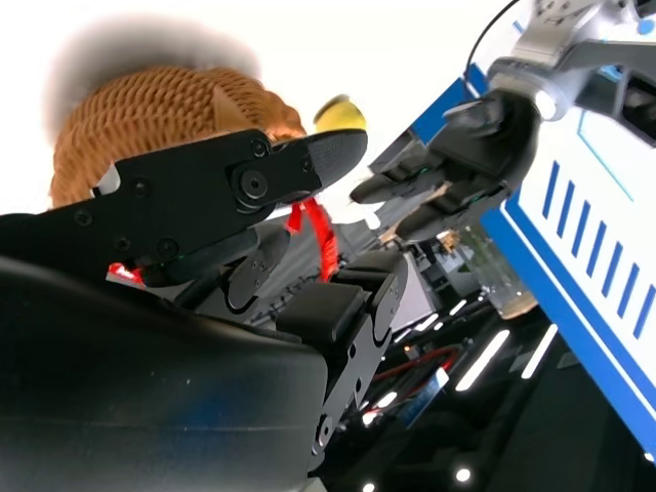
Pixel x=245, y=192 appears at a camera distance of 8 centimeters.
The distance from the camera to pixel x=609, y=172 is 102 centimeters.
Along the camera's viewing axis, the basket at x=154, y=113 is 24 centimeters out.
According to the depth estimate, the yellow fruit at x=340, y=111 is 47 centimeters from the camera.
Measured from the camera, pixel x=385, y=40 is 46 centimeters away.
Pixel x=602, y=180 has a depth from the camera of 105 centimeters.
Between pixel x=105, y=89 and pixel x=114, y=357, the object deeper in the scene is pixel x=105, y=89.
